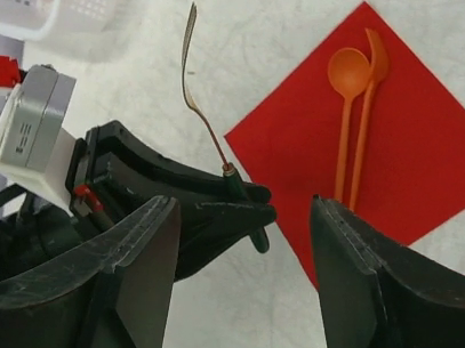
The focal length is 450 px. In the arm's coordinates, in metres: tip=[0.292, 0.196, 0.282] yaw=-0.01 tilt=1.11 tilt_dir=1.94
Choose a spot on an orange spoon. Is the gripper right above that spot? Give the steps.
Orange spoon: pixel (350, 69)
Going straight down, the gripper lands at: (439, 200)
Gap right in the picture ≈ -0.069 m
Gap up in the picture ≈ 0.118 m
Picture right, in the arm's axes = (cos(yaw), sin(yaw)) = (cos(-0.01), sin(-0.01)) = (1.000, -0.010)
Picture up, in the arm's axes = (-sin(yaw), cos(yaw)) = (0.010, 1.000)
Move = gap right · picture right + gap up · picture up = -0.069 · (1.000, -0.010) + 0.118 · (0.010, 1.000) = (-0.068, 0.119) m
Goal = tip + move = (0.292, 0.196) + (-0.068, 0.119) = (0.224, 0.315) m
Length of the move = √((-0.068)² + 0.119²) = 0.137 m
Lined up (within 0.02 m)? 0.137 ≥ 0.02, so no
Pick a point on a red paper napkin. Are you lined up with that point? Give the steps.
Red paper napkin: pixel (431, 160)
Going straight down, the gripper lands at: (439, 200)
Gap right in the picture ≈ -0.004 m
Gap up in the picture ≈ 0.033 m
Picture right, in the arm's axes = (cos(yaw), sin(yaw)) = (cos(-0.01), sin(-0.01)) = (1.000, -0.010)
Picture up, in the arm's axes = (-sin(yaw), cos(yaw)) = (0.010, 1.000)
Move = gap right · picture right + gap up · picture up = -0.004 · (1.000, -0.010) + 0.033 · (0.010, 1.000) = (-0.004, 0.033) m
Goal = tip + move = (0.292, 0.196) + (-0.004, 0.033) = (0.288, 0.229) m
Length of the move = √((-0.004)² + 0.033²) = 0.033 m
Lined up (within 0.02 m)? 0.033 ≥ 0.02, so no
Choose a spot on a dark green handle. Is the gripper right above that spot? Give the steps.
Dark green handle: pixel (235, 185)
Going straight down, the gripper lands at: (439, 200)
Gap right in the picture ≈ -0.089 m
Gap up in the picture ≈ 0.009 m
Picture right, in the arm's axes = (cos(yaw), sin(yaw)) = (cos(-0.01), sin(-0.01)) = (1.000, -0.010)
Picture up, in the arm's axes = (-sin(yaw), cos(yaw)) = (0.010, 1.000)
Move = gap right · picture right + gap up · picture up = -0.089 · (1.000, -0.010) + 0.009 · (0.010, 1.000) = (-0.089, 0.010) m
Goal = tip + move = (0.292, 0.196) + (-0.089, 0.010) = (0.203, 0.206) m
Length of the move = √((-0.089)² + 0.010²) = 0.090 m
Lined up (within 0.02 m)? 0.090 ≥ 0.02, so no
